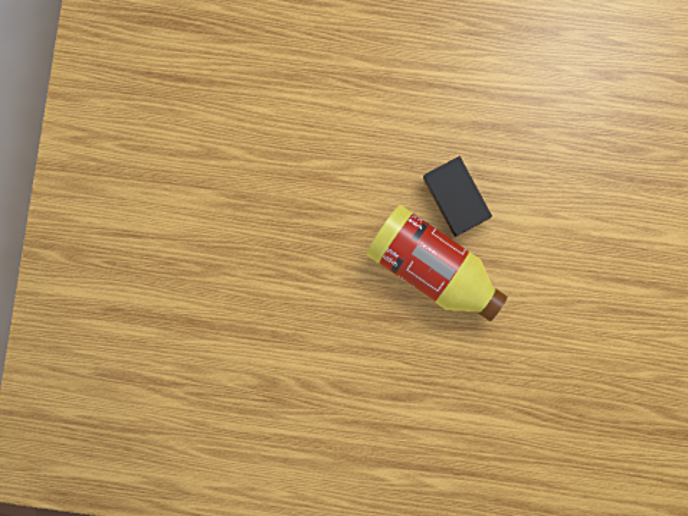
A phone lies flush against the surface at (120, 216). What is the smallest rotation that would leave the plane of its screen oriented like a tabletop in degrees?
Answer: 0
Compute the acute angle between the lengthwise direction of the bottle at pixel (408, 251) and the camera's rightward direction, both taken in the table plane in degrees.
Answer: 35
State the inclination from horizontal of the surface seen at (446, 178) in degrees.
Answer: 0
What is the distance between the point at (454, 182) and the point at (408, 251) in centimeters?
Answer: 9
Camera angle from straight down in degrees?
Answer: 6
